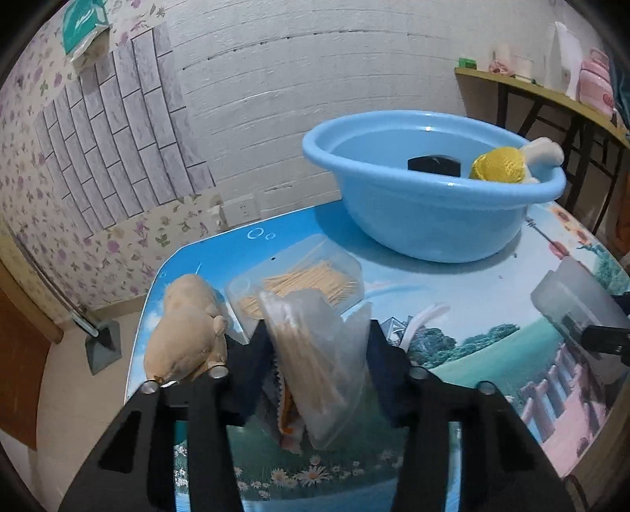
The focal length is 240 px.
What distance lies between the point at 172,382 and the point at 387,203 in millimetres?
163

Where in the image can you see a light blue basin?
(425, 205)

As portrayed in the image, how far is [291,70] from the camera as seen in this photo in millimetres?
509

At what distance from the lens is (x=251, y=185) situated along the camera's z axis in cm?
72.5

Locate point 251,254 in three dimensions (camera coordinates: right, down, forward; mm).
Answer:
(-67, -9, 243)

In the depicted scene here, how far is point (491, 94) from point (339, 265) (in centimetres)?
104.7

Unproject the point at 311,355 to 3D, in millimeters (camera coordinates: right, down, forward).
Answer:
(-2, 40, 101)

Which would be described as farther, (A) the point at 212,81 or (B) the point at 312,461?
(A) the point at 212,81

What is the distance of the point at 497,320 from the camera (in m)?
0.139

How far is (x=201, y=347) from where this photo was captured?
4.25 inches

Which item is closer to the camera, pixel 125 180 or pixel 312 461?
pixel 312 461

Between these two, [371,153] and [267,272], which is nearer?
[267,272]

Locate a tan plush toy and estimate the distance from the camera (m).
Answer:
(184, 331), 0.107 m

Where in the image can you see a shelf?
[551,94]

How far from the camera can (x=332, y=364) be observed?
103 millimetres

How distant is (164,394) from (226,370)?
26mm

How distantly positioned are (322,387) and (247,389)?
4.1 centimetres

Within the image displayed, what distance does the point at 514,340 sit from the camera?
12.3 cm

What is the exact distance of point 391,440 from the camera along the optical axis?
0.335ft

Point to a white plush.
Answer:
(545,151)

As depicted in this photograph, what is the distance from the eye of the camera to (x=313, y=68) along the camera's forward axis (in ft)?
1.692
